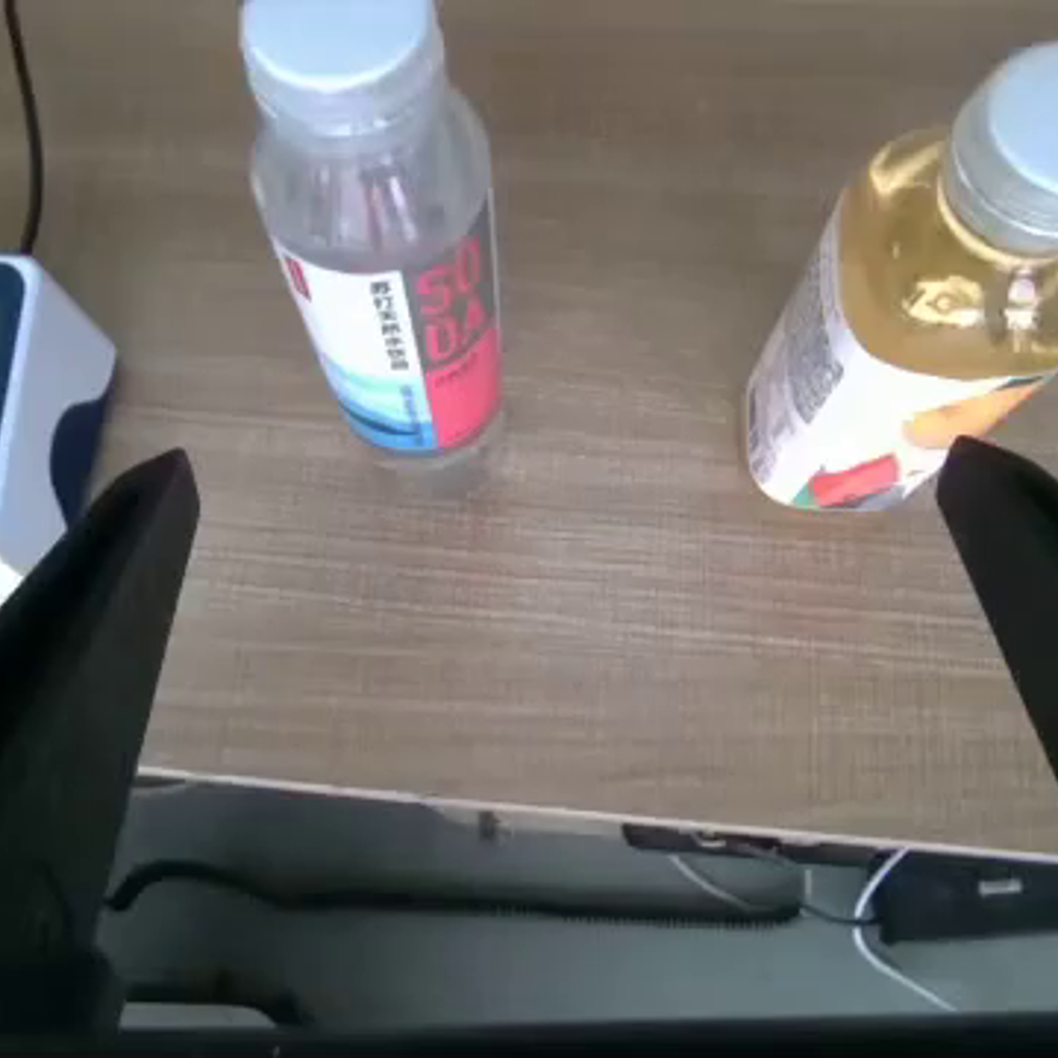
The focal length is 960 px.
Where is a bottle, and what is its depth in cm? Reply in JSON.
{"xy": [368, 160], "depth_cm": 19.5}
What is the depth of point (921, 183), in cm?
20.6
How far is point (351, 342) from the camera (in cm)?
24.5
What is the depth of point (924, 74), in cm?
42.5
